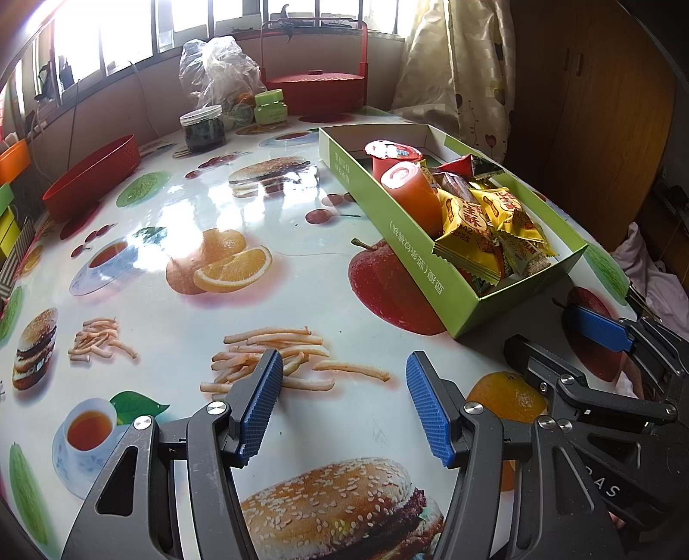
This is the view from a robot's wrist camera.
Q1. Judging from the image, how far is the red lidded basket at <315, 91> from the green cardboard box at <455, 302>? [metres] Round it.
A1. I'd say 0.47 meters.

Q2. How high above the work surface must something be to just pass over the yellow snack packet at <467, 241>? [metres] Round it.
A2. It reaches 0.05 meters.

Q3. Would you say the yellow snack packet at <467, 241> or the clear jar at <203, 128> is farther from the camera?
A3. The clear jar is farther.

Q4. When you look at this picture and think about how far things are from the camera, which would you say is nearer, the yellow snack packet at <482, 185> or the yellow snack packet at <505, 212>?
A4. The yellow snack packet at <505, 212> is nearer the lens.

